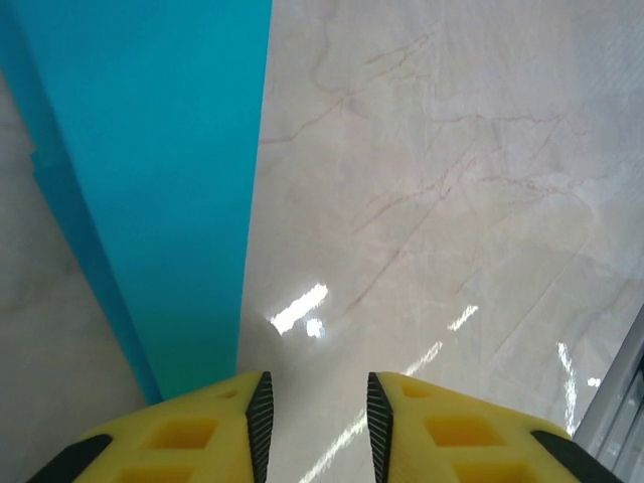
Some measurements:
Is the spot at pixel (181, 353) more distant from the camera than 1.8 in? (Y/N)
Y

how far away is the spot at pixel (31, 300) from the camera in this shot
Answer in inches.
2.7 in

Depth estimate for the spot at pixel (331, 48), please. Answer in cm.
10.6 cm

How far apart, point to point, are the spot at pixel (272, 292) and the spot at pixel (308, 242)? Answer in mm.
16 mm

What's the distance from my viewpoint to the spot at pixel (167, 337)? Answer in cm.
8.2 cm

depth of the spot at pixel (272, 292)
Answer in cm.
9.8 cm

